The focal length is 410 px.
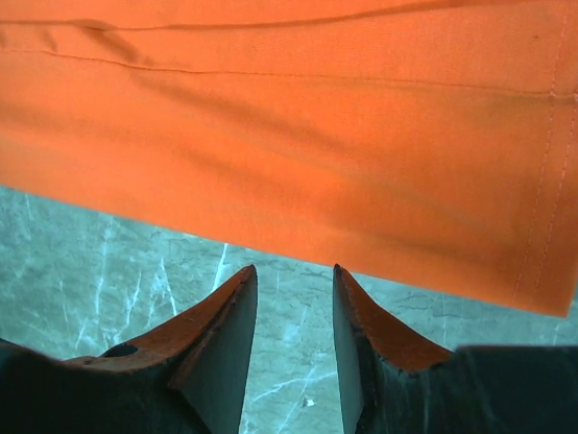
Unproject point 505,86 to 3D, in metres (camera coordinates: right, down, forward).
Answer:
(0.069, -0.042, 0.127)

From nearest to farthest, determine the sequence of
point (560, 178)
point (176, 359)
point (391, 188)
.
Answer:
point (176, 359)
point (560, 178)
point (391, 188)

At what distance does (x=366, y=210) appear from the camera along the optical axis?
173 millimetres

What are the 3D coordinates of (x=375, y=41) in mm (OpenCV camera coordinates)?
(30, -61, 141)

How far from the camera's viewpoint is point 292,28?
0.507ft

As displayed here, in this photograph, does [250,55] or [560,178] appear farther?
[250,55]

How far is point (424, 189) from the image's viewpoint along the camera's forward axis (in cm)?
15.8

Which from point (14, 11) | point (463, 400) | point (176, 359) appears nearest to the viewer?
point (463, 400)

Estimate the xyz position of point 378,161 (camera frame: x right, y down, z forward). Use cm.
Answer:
(3.6, -2.2, 16.2)

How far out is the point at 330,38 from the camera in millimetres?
148

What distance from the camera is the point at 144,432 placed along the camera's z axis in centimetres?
5.8

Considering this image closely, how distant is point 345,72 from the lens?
15.0 cm

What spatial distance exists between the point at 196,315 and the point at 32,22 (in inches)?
7.71

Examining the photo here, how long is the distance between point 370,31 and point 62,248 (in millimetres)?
257

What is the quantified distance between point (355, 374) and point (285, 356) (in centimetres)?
16.5

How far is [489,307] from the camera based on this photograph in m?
0.17

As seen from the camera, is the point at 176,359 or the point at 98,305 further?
the point at 98,305

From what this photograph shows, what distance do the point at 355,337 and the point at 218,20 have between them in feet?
0.47

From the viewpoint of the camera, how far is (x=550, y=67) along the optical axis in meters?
0.12

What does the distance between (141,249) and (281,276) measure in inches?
3.82

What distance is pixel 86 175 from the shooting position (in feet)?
0.81

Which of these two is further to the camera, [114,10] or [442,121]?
[114,10]

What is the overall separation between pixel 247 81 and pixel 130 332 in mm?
210
